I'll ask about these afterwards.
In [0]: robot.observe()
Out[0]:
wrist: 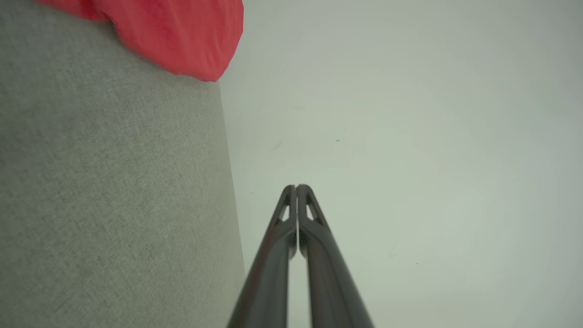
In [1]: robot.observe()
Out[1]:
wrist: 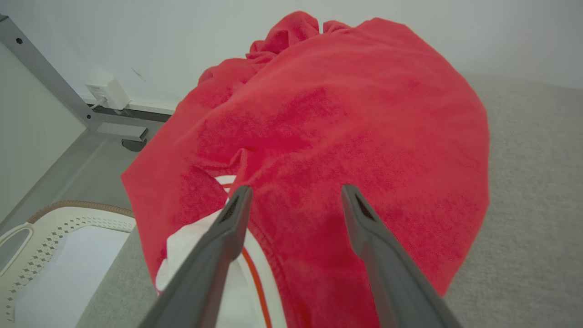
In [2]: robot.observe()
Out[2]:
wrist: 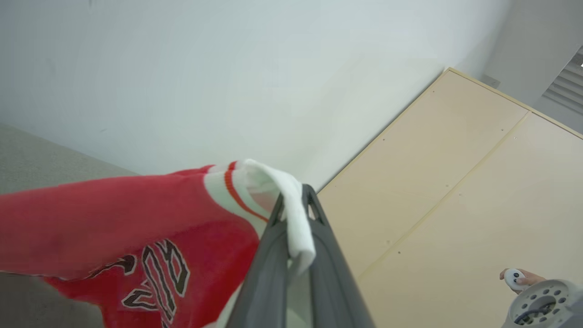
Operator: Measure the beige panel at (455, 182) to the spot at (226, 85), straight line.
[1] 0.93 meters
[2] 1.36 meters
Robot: [2] 1.36 meters
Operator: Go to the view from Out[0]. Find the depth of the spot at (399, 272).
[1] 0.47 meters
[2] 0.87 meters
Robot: [2] 0.87 meters
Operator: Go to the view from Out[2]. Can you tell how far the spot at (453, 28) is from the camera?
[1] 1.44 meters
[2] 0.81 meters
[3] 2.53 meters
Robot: [1] 1.44 meters
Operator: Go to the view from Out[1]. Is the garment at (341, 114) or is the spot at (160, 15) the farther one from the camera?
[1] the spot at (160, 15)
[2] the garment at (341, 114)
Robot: [1] the spot at (160, 15)
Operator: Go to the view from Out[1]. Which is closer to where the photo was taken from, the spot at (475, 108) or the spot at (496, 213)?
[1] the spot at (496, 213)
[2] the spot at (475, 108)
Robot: [1] the spot at (496, 213)
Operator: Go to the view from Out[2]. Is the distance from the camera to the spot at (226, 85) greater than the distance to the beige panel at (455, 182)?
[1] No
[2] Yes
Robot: [1] No
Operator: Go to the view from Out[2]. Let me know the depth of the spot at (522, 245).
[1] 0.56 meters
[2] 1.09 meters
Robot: [2] 1.09 meters
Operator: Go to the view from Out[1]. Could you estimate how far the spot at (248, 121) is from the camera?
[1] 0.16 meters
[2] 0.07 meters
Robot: [1] 0.16 meters
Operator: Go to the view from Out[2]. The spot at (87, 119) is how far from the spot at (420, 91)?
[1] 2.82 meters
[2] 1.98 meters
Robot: [2] 1.98 meters
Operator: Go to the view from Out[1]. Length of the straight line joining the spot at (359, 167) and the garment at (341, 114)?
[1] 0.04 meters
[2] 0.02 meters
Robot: [1] 0.04 meters
